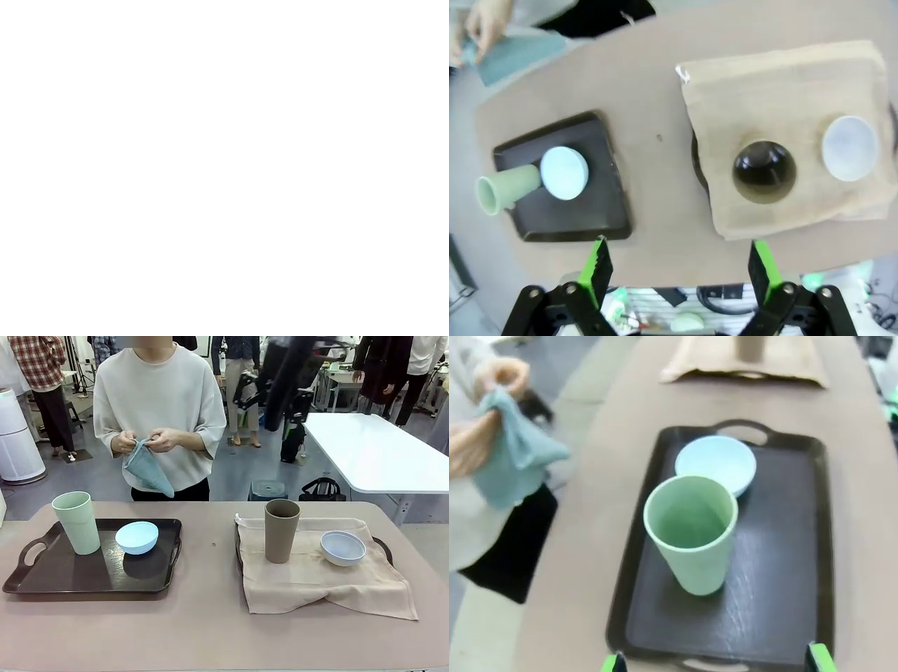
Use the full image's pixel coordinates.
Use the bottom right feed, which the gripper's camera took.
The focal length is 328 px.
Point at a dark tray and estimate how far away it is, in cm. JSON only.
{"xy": [777, 601], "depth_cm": 41.9}
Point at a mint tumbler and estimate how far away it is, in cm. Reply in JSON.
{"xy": [690, 532], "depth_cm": 39.3}
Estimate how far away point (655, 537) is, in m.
0.29
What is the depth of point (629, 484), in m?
0.52
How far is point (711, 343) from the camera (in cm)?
69.2
